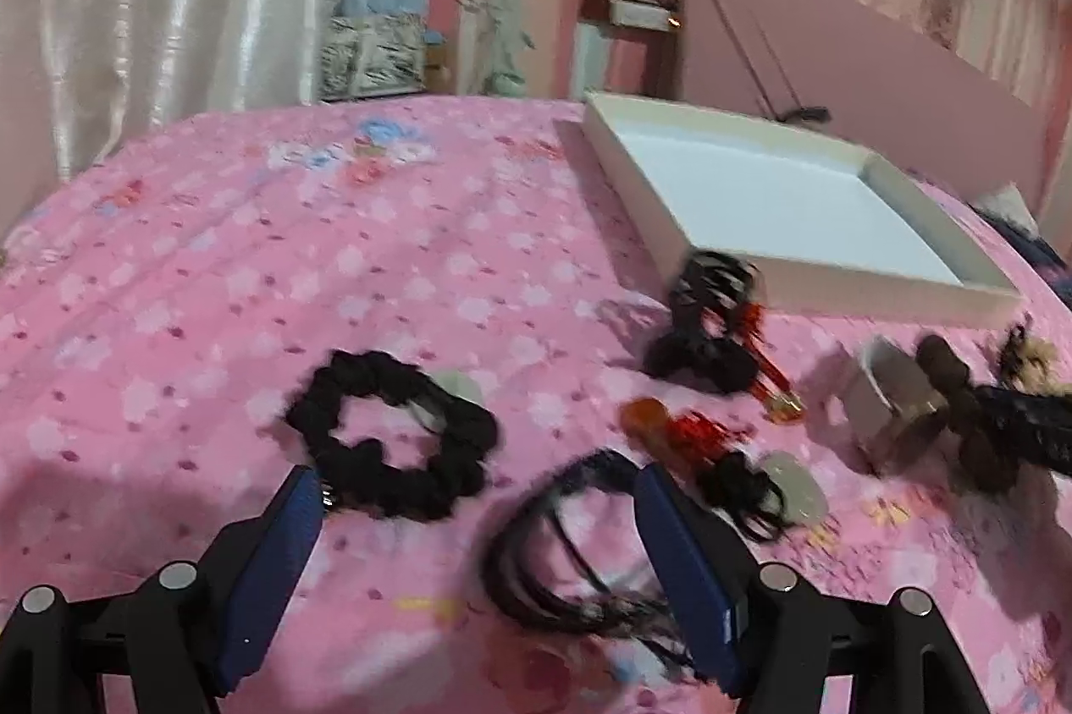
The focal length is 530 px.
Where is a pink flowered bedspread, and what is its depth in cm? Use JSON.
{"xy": [78, 436], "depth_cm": 14.5}
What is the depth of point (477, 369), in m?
0.20
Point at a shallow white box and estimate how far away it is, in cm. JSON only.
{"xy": [840, 234], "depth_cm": 31.0}
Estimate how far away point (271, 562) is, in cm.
7.9
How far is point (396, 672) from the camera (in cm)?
11.2
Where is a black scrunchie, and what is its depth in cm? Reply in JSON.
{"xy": [356, 475], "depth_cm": 13.9}
